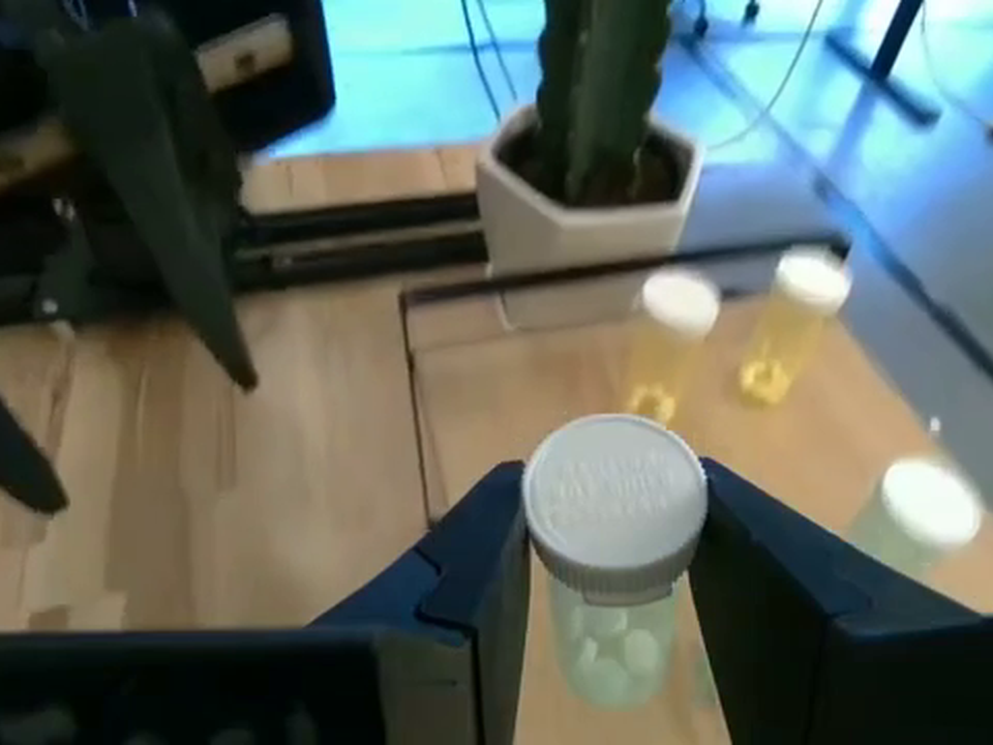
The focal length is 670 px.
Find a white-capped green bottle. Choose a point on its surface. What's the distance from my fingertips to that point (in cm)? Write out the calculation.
Where the fingertips would meet: at (613, 487), depth ~ 10.9 cm
White-capped green bottle: at (613, 485), depth ~ 9.1 cm
Ahead = object depth - fingertip depth = 9.1 - 10.9 = -1.8 cm
Right of the fingertips ~ -0.2 cm
Down from the fingertips ~ -0.3 cm
Straight-line distance = sqrt(ahead**2 + right**2 + down**2) = sqrt((-1.8)**2 + (-0.2)**2 + (-0.3)**2) = 1.8 cm
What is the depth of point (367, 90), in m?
2.44
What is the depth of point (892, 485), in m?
0.18
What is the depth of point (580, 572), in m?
0.09
